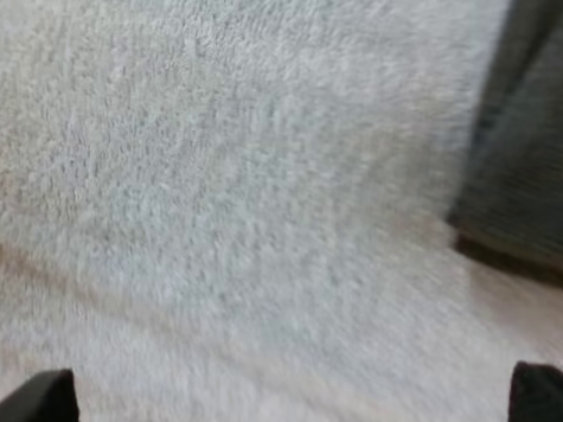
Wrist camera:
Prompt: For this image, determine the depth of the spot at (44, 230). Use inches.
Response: Around 12.0 inches.

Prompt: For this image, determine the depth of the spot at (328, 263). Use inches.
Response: Around 9.8 inches.

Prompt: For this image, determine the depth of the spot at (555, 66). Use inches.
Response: Around 8.1 inches.

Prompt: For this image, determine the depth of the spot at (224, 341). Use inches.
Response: Around 10.9 inches.

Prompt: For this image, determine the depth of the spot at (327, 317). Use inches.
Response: Around 10.0 inches.

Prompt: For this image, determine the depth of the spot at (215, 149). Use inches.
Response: Around 10.1 inches.

